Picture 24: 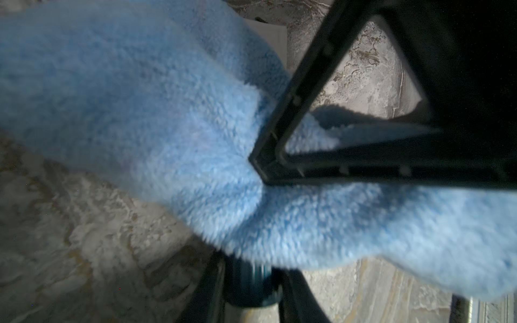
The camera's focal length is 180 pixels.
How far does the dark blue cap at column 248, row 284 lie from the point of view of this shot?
Roughly 3.1 inches.
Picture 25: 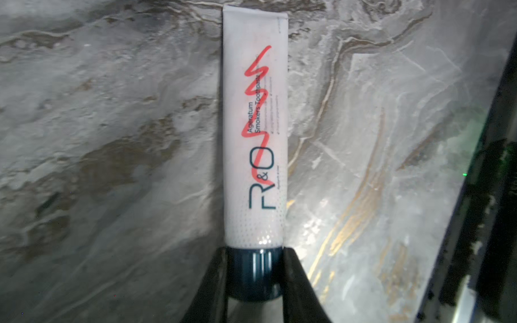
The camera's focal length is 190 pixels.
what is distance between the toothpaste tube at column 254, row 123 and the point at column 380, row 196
Roughly 3.7 inches.
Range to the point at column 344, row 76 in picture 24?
Roughly 6.6 inches.
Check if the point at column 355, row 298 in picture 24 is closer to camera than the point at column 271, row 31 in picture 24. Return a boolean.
True
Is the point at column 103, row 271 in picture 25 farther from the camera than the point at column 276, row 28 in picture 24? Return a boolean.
False
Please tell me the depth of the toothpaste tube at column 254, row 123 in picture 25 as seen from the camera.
Roughly 4.1 inches.
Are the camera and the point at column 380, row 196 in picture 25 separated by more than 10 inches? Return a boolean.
False
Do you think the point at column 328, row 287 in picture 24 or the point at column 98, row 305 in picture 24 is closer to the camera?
The point at column 98, row 305 in picture 24.
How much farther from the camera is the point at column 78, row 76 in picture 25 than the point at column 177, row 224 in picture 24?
0.8 inches.
